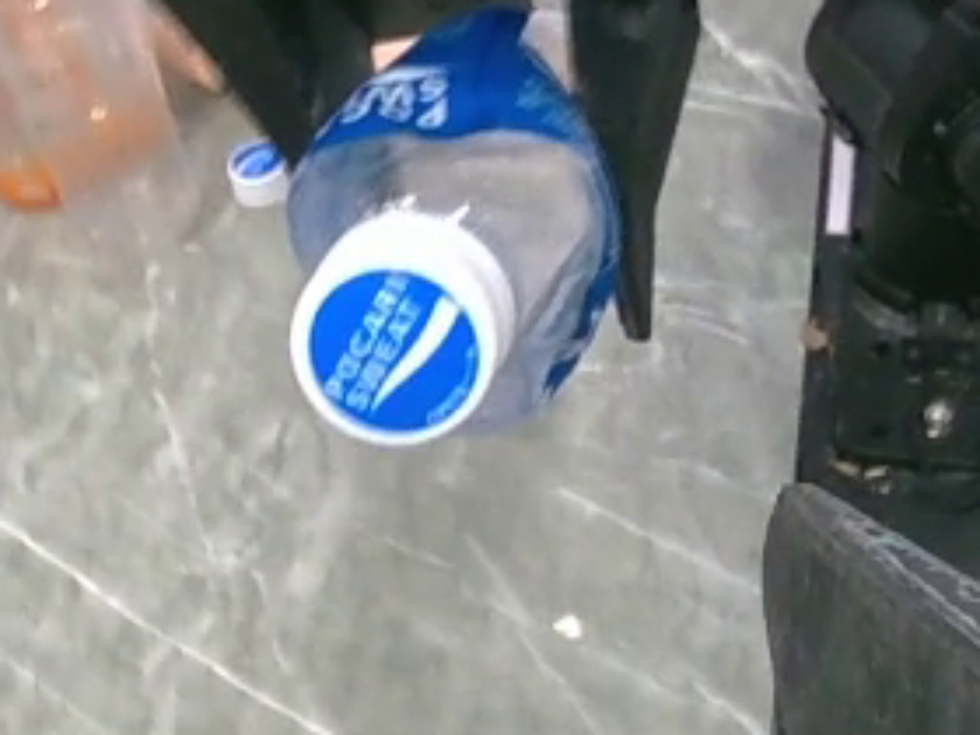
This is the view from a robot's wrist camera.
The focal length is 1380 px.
Were the white cap near (400, 337) swapped with the bottle cap near (243, 166), would the white cap near (400, 337) move toward the left side of the frame?
A: yes
B: no
Answer: A
Drawing a vertical line through the bottle cap near (243, 166), how many of the white cap near (400, 337) and the bottle cap near (243, 166) lie strictly to its right in the picture: none or one?
A: one
B: none
Answer: A
Which is safer from a crop that removes the bottom part of the photo, the bottle cap near (243, 166) or the white cap near (400, 337)?
A: the bottle cap
B: the white cap
Answer: A
Picture a shutter sliding down over the image from the top. Which gets covered first: the bottle cap near (243, 166) or the white cap near (400, 337)?
A: the bottle cap
B: the white cap
Answer: A
If both were identical tools, which would look larger to this wrist camera, the white cap near (400, 337) or the bottle cap near (243, 166)?
A: the bottle cap
B: the white cap
Answer: B
